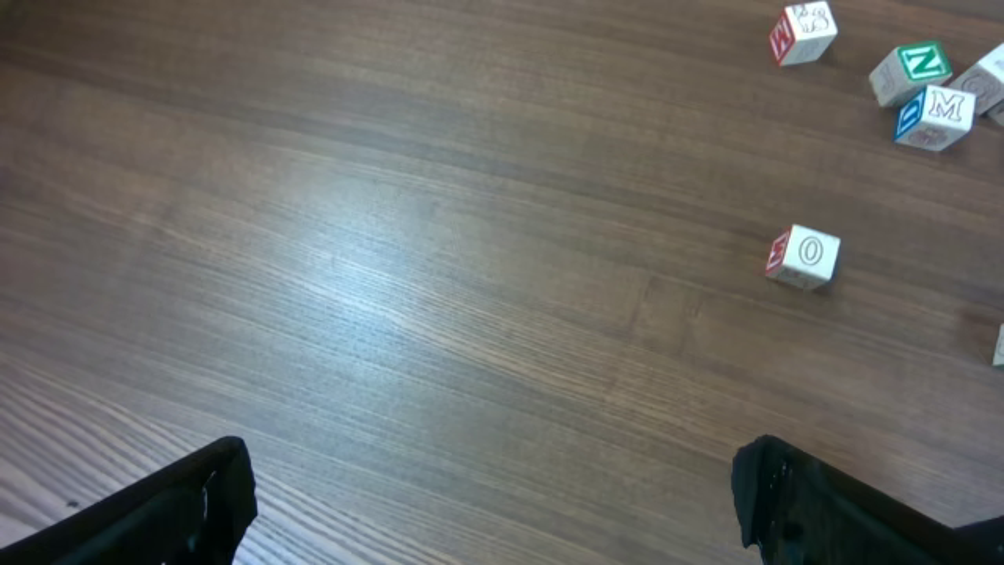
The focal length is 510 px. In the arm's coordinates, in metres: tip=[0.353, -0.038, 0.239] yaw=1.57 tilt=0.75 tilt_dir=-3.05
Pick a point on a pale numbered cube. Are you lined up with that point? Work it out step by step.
Pale numbered cube: at (935, 115)
Spot straight below the gripper: (528, 446)
Error right in the picture ≈ 0.277 m
Error up in the picture ≈ 0.217 m
Picture right, in the arm's axes = (cos(yaw), sin(yaw)) = (cos(1.57), sin(1.57)) = (0.001, 1.000)
Picture up, in the arm's axes = (-sin(yaw), cos(yaw)) = (-1.000, 0.001)
Move = error right × picture right + error up × picture up = 0.277 × (0.001, 1.000) + 0.217 × (-1.000, 0.001) = (-0.217, 0.277) m
Goal = tip + move = (0.353, -0.038) + (-0.217, 0.277) = (0.136, 0.239) m
Length of the move = √((-0.217)² + 0.277²) = 0.352 m
Lined up (within 0.02 m)? 0.352 ≥ 0.02, so no
